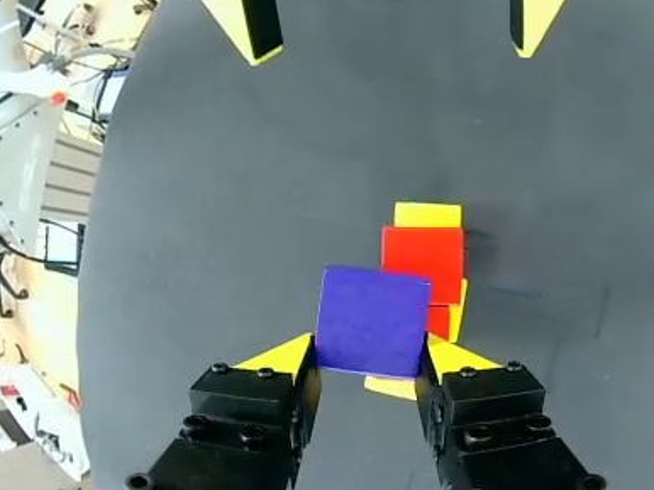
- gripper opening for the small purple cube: 28 mm.
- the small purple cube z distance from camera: 93 mm.
